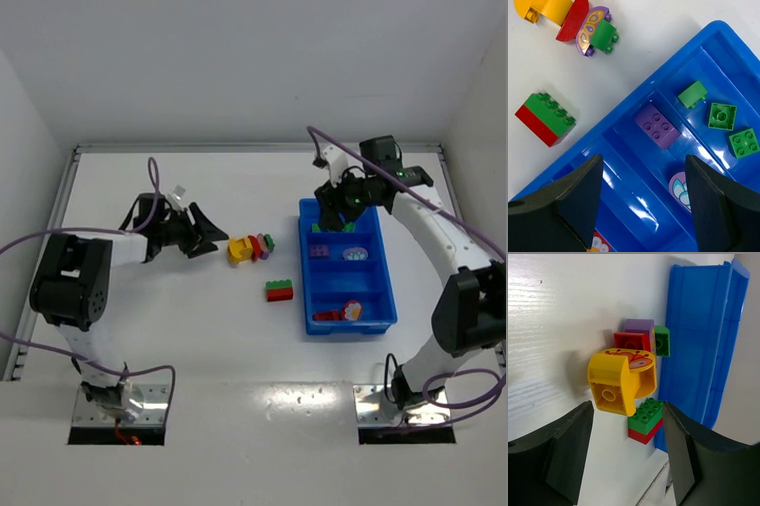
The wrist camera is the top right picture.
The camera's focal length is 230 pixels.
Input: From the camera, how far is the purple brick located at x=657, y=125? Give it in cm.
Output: 29.5 cm
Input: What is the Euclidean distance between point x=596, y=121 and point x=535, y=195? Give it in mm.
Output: 246 mm
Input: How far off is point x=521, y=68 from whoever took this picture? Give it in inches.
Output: 13.2 in
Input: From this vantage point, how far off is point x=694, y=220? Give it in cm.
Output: 12.2 cm
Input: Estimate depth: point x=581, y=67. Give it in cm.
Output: 32.4 cm
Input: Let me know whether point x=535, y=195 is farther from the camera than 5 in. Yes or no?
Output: no
